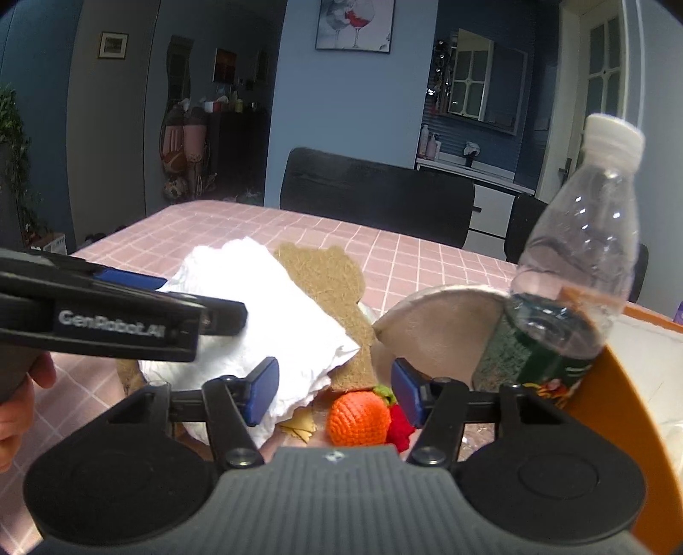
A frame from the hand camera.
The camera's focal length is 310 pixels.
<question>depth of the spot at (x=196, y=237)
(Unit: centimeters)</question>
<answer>about 48.3 centimeters</answer>
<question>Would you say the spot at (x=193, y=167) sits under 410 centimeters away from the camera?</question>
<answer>yes</answer>
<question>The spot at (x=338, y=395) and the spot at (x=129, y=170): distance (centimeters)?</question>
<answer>about 269.7 centimeters</answer>
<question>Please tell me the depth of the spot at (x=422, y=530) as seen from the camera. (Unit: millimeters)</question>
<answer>about 34 millimeters</answer>
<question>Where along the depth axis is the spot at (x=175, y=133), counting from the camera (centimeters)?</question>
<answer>about 240.6 centimeters</answer>
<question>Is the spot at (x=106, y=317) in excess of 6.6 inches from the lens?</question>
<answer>no</answer>
